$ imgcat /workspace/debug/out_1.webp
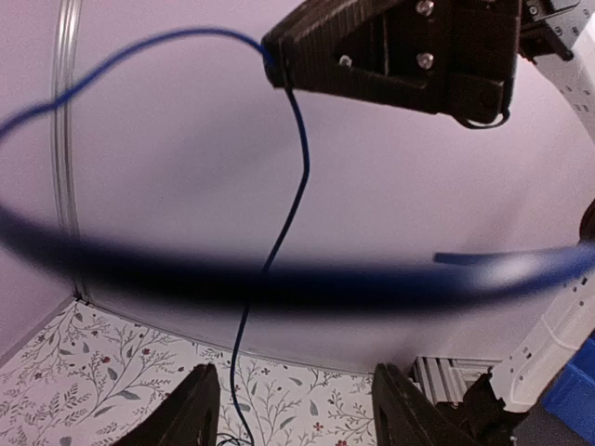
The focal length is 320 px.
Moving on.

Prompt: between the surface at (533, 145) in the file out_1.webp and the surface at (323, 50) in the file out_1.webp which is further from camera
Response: That would be the surface at (533, 145) in the file out_1.webp.

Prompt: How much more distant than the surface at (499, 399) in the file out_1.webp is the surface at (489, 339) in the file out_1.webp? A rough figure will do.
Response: About 10 in further away.

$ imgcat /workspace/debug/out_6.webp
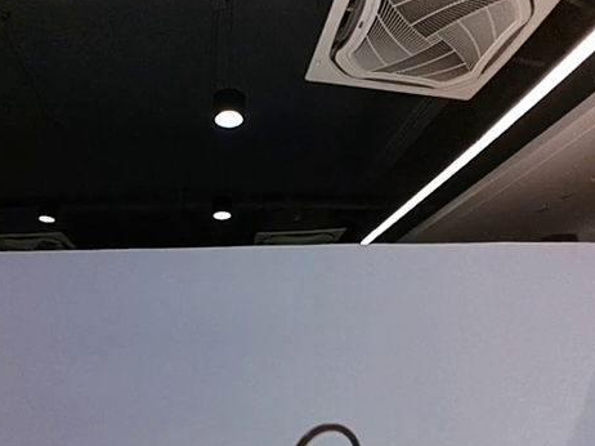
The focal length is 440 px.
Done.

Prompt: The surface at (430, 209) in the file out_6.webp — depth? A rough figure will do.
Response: The depth is 156 in.

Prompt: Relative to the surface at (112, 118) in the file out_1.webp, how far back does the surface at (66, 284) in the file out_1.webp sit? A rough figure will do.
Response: Something like 4 in.

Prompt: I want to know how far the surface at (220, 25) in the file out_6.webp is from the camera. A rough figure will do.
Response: Somewhere near 105 in.

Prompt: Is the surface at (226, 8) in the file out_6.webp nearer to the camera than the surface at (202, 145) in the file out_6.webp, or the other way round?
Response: Going with the surface at (226, 8) in the file out_6.webp.

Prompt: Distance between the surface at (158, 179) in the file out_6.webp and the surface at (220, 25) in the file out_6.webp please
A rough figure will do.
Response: approx 72 in

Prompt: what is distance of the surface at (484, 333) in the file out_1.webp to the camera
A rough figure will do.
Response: I'd estimate 21 in.

